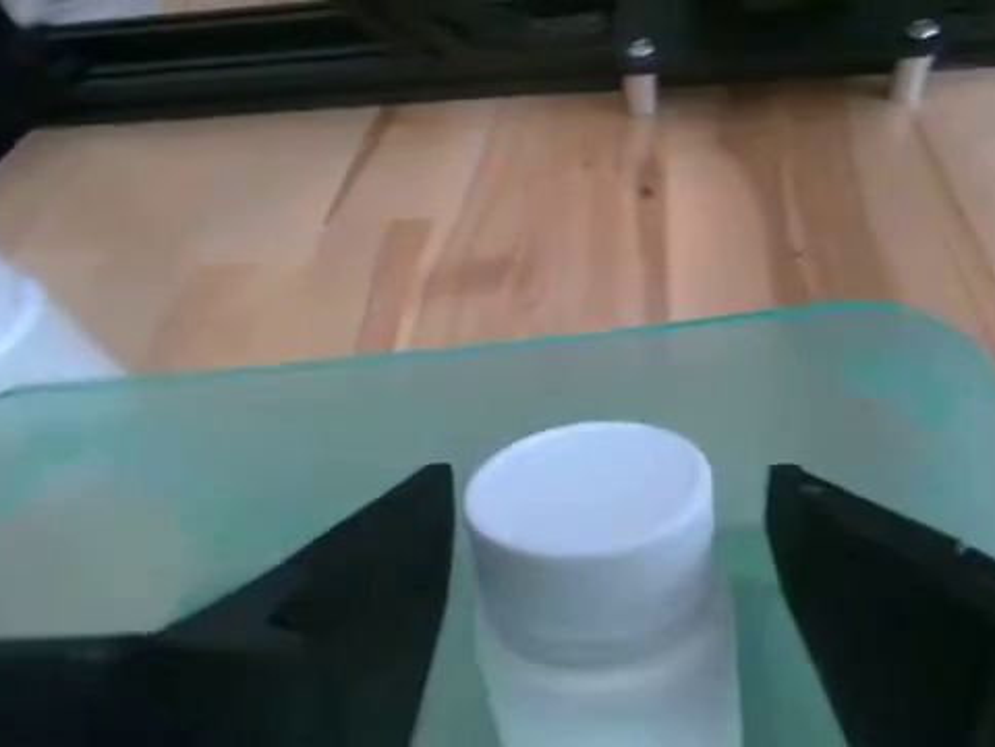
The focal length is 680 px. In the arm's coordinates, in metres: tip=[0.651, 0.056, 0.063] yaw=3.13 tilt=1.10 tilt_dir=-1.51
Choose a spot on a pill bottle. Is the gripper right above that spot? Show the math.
Pill bottle: pixel (589, 544)
Where the gripper would land: (624, 489)
Error right in the picture ≈ -0.004 m
Error up in the picture ≈ -0.016 m
Picture right, in the arm's axes = (cos(yaw), sin(yaw)) = (cos(3.13), sin(3.13)) = (-1.000, 0.012)
Picture up, in the arm's axes = (-sin(yaw), cos(yaw)) = (-0.012, -1.000)
Move = error right × picture right + error up × picture up = -0.004 × (-1.000, 0.012) + (-0.016) × (-0.012, -1.000) = (0.004, 0.016) m
Target = tip + move = (0.651, 0.056) + (0.004, 0.016) = (0.655, 0.072) m
Distance to move = √(0.004² + 0.016²) = 0.016 m
Lined up (within 0.02 m)? 0.016 < 0.02, so yes
